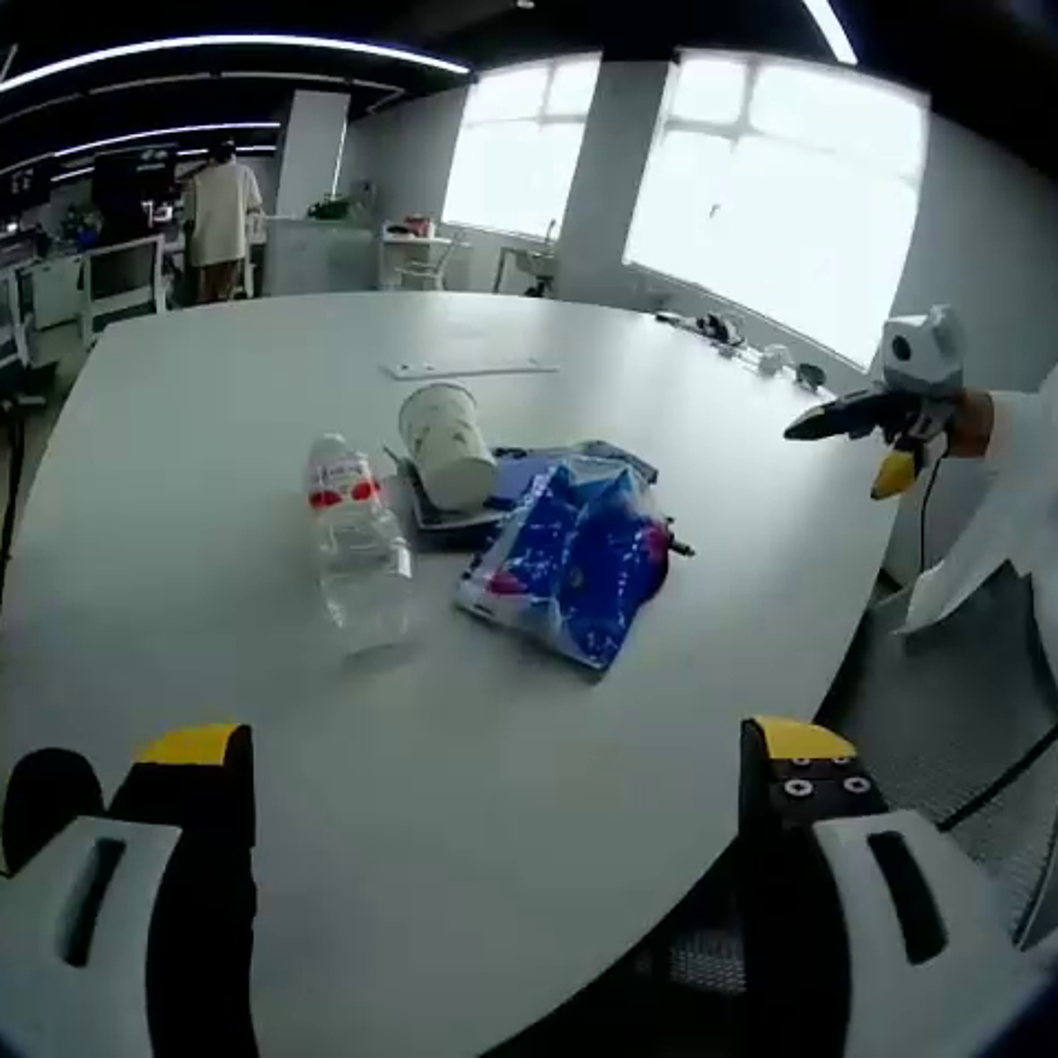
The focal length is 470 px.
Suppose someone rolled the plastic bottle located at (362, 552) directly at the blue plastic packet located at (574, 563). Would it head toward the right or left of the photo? Right
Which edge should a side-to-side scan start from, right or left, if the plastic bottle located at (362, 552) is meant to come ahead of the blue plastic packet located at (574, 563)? Left
